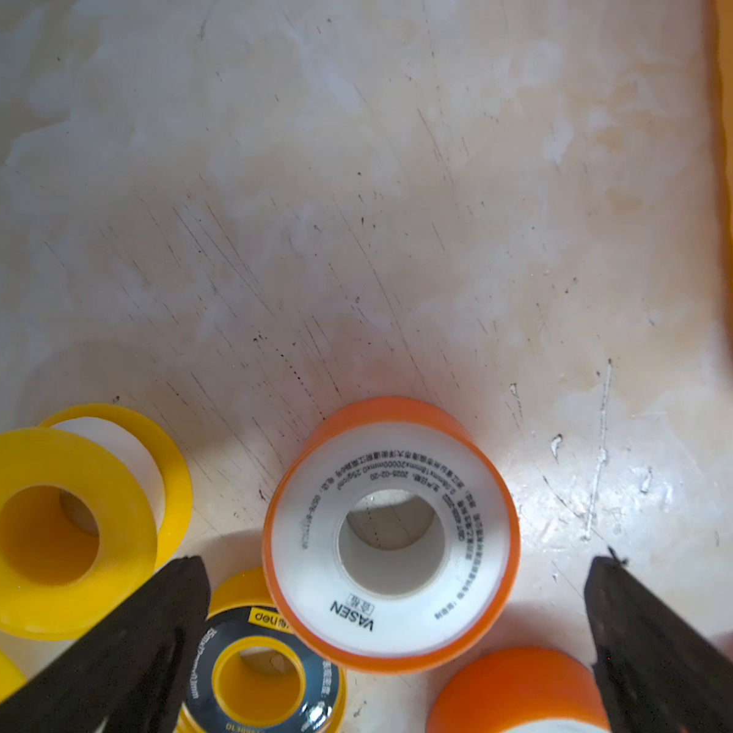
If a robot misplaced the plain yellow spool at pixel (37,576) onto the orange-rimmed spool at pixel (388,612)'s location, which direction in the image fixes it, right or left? left
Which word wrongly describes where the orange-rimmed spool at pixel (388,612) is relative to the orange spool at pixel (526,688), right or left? right
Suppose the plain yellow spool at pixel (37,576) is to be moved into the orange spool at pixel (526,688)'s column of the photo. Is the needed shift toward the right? yes
